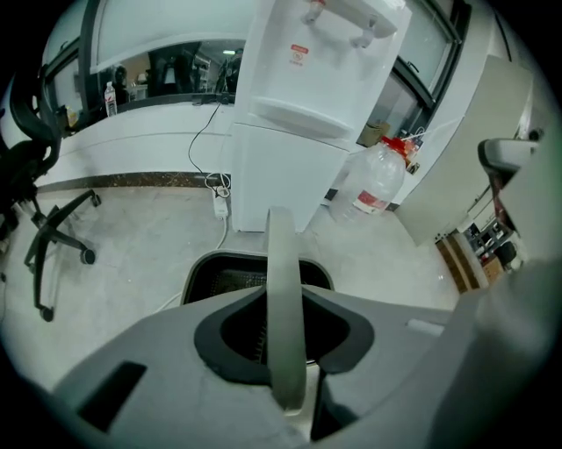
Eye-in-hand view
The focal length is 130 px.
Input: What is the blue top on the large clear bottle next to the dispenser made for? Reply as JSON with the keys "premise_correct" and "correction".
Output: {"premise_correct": false, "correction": "The top of the large clear bottle is red, not blue."}
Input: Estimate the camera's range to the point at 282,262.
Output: 0.109 meters.
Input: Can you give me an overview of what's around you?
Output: I'm in an indoor room with a pale floor, facing a white water dispenser that stands against the wall by some windows. A large clear bottle is next to it, a black container is on the floor in front of it, and a black wheeled office chair is off to the left.
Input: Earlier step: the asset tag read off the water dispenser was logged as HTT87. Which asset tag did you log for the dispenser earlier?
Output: It was HTT87.
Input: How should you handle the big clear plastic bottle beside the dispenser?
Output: Grip it firmly but without crushing its thin plastic walls, and keep it steady as you lift.
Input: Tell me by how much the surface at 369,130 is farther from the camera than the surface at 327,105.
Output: 0.369 meters.
